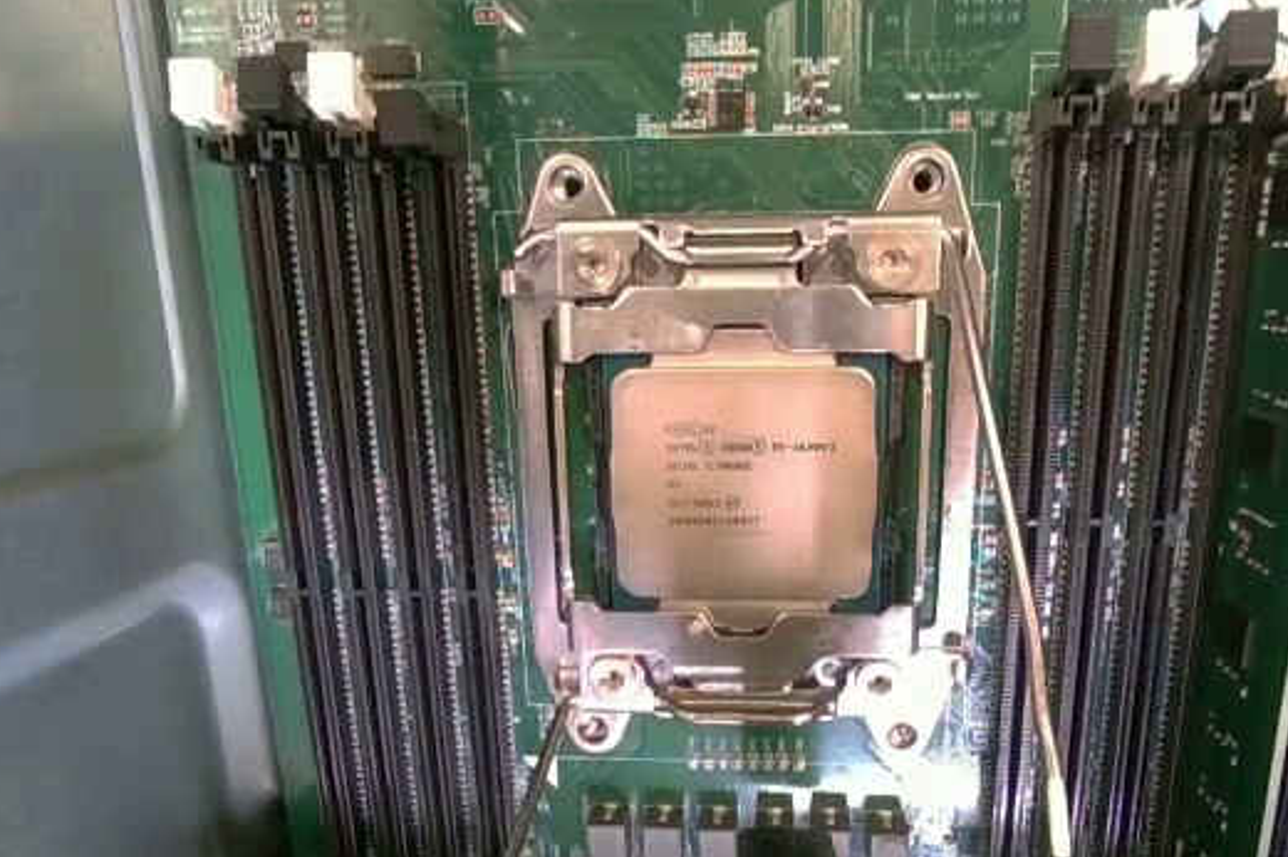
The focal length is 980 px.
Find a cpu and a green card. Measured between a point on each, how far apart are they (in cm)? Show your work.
Cpu: at (744, 484), depth ≈ 15.8 cm
Green card: at (1271, 523), depth ≈ 13.9 cm
Difference in the image plane ≈ 7.6 cm
Depth difference = 15.8 − 13.9 = 1.9 cm
Distance = √(difference in the image plane² + depth difference²) = √(7.6² + 1.9²) = 7.8 cm
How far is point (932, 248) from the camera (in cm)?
14.9
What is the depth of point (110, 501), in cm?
14.5
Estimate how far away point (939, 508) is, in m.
0.16
